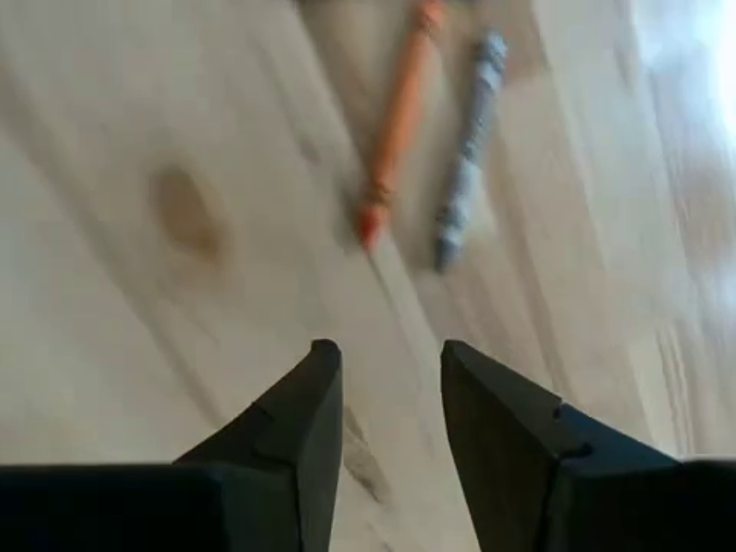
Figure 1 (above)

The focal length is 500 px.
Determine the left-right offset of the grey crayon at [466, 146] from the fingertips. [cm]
Measured sideways from the fingers, the position of the grey crayon at [466, 146] is 3.4 cm to the right.

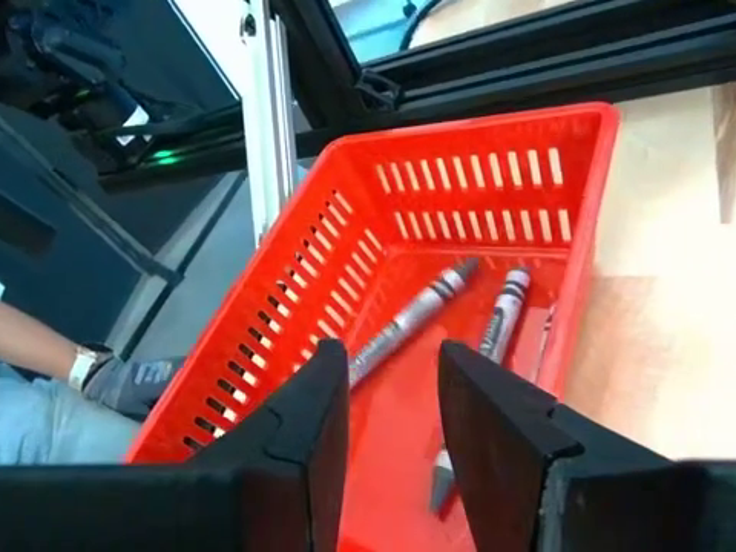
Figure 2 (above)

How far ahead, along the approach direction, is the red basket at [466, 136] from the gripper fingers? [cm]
Along the tool axis, the red basket at [466, 136] sits beyond the tool tip by 9.2 cm.

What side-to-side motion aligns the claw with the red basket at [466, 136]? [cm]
Lining my fingers up with the red basket at [466, 136] takes a sideways move of 3.1 cm to the right.

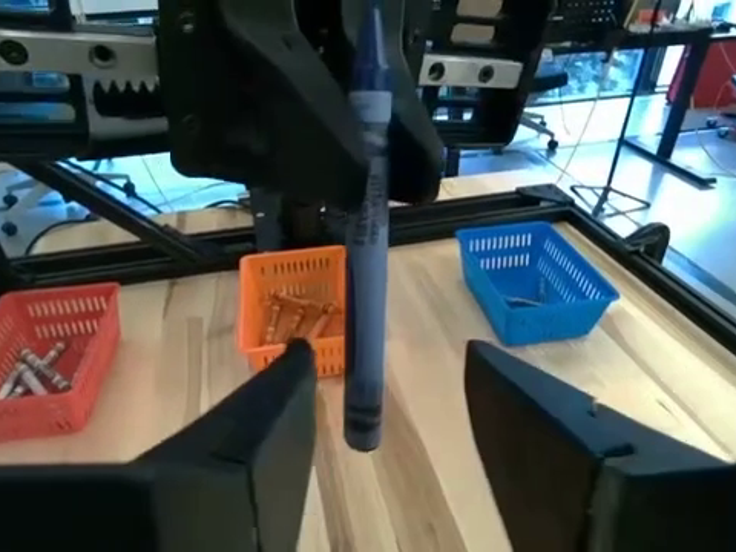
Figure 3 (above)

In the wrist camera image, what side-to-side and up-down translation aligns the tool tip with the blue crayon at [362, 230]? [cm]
The gripper is lined up with the blue crayon at [362, 230] once it moves 0.8 cm to the left and 2.9 cm up.

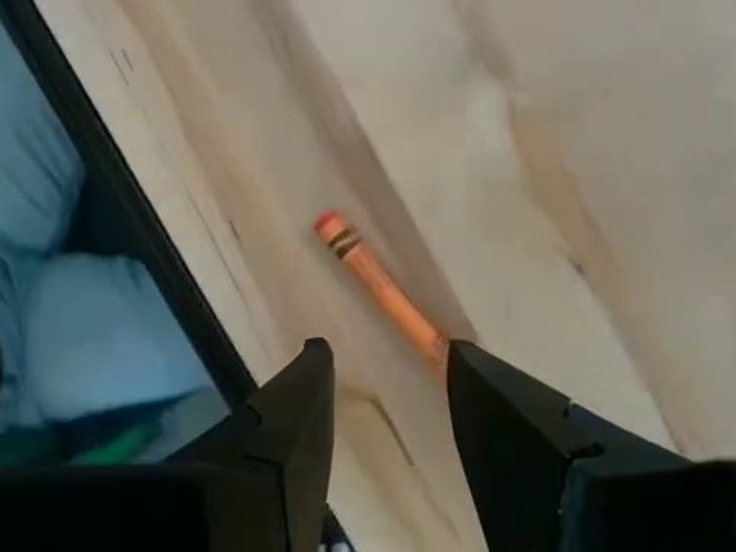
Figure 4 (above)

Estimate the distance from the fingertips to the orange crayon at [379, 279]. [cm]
The Euclidean distance from the gripper fingertips to the orange crayon at [379, 279] is 5.1 cm.

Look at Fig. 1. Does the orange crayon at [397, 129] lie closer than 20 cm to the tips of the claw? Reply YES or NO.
YES.

